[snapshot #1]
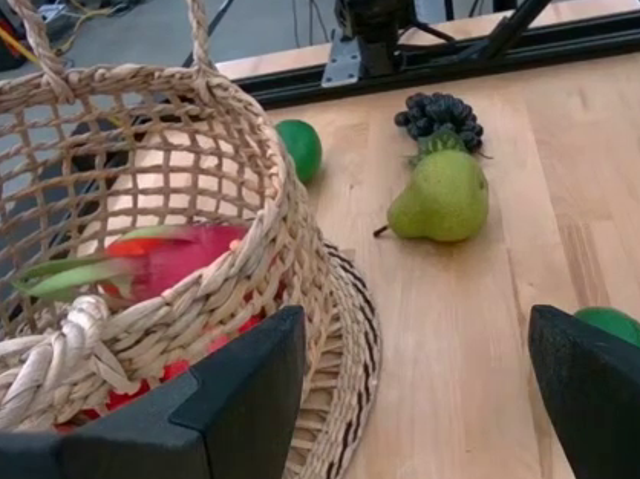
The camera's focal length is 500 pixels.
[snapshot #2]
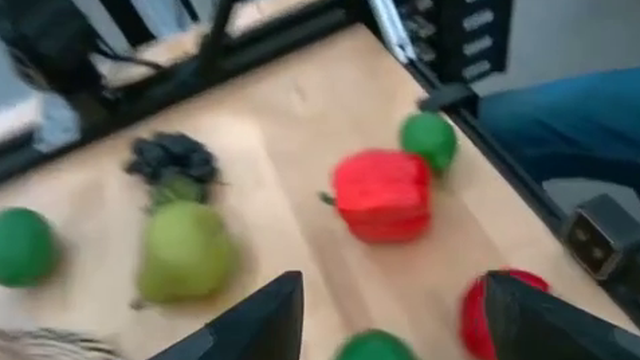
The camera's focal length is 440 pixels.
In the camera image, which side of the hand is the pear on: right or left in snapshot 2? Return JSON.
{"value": "left"}
